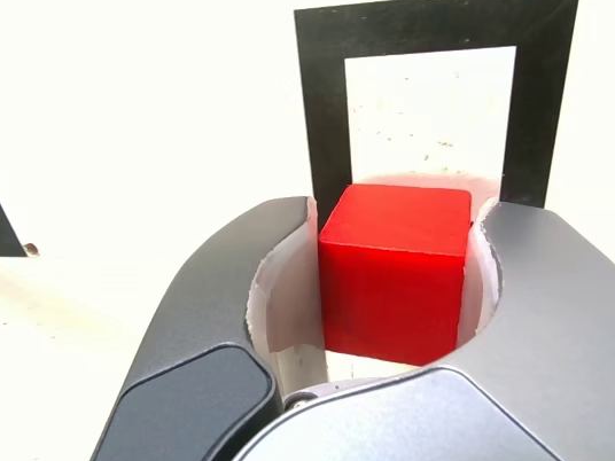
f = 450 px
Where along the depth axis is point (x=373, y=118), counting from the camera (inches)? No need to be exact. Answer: I'd say 7 in.
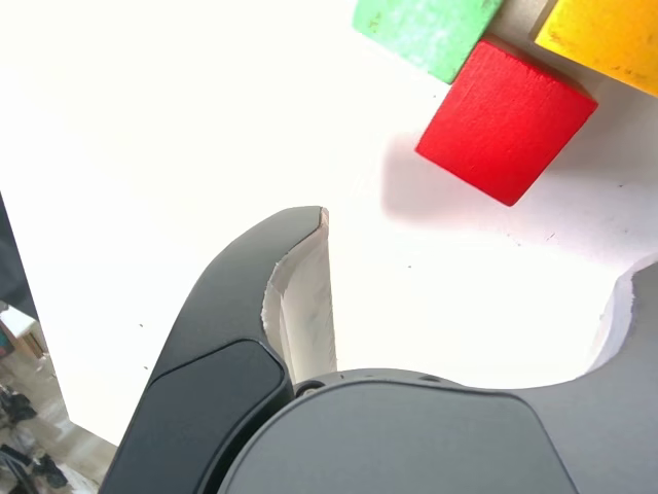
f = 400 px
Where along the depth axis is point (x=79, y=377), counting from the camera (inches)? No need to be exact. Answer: I'd say 17 in.
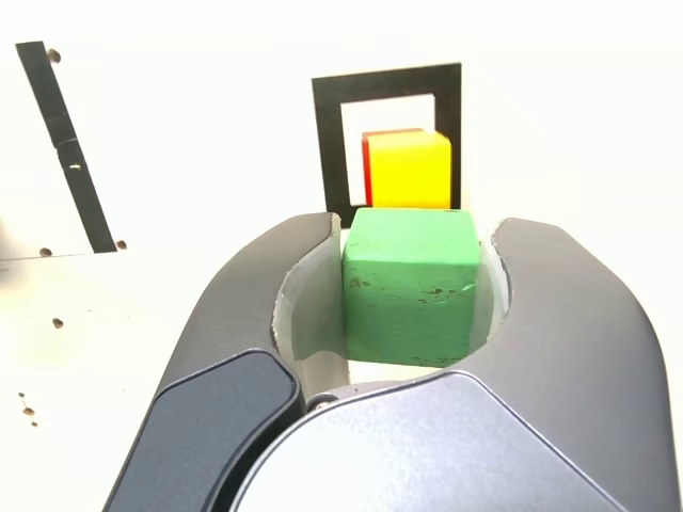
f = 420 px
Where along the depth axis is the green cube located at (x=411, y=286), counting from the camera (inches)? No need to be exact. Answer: I'd say 4 in.
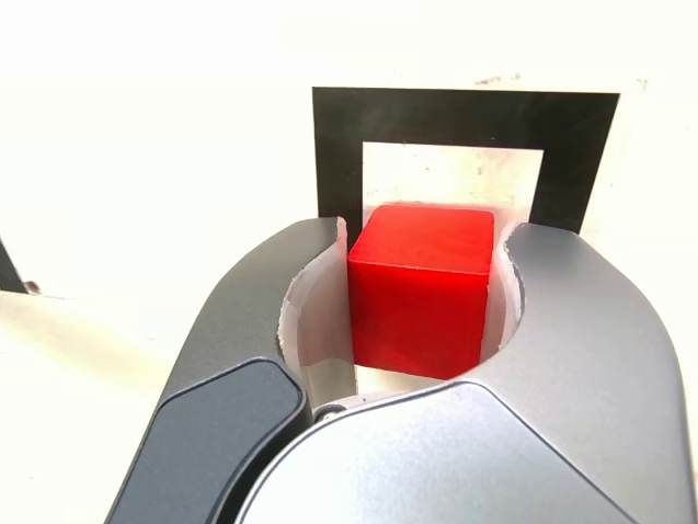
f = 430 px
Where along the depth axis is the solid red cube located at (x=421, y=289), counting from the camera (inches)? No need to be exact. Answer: I'd say 5 in.
